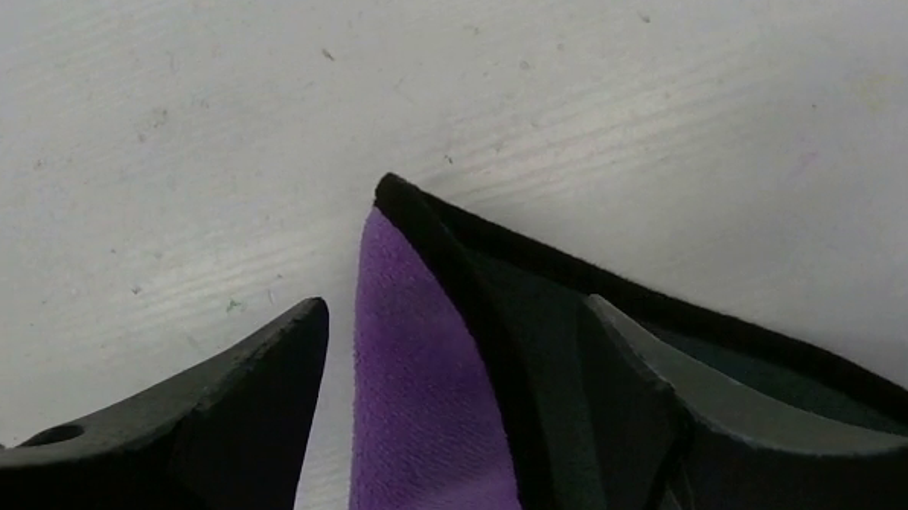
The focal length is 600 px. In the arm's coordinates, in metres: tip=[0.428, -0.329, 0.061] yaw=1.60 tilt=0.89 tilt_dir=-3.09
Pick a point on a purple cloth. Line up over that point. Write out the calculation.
Purple cloth: at (434, 490)
Spot straight below the gripper: (462, 289)
Gap right in the image ≈ -0.008 m
Gap up in the image ≈ -0.064 m
Image right, in the arm's axes = (cos(yaw), sin(yaw)) = (cos(1.60), sin(1.60)) = (-0.029, 1.000)
Image up, in the arm's axes = (-sin(yaw), cos(yaw)) = (-1.000, -0.029)
Move = gap right × image right + gap up × image up = -0.008 × (-0.029, 1.000) + (-0.064) × (-1.000, -0.029) = (0.064, -0.006) m
Goal = tip + move = (0.428, -0.329) + (0.064, -0.006) = (0.492, -0.335) m
Length of the move = √(0.064² + (-0.006)²) = 0.064 m
Already lined up (within 0.02 m)? 0.064 ≥ 0.02, so no
